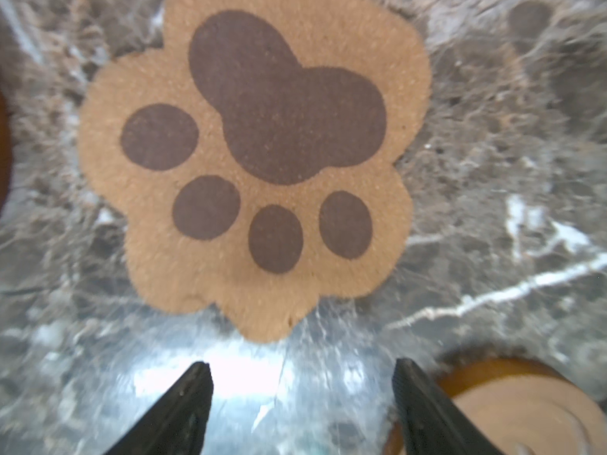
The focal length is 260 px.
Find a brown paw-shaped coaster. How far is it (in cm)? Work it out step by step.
Position in the image: (245, 133)
Endpoints: (82, 168), (393, 168)
Size in pixels = 393 − 82 = 311 px
Actual size ≈ 10.5 cm
Depth = focal length × actual size ÷ size in pixels = 260 × 10.5 ÷ 311 = 8.8 cm
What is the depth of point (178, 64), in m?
0.08
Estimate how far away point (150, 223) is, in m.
0.09
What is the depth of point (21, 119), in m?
0.09
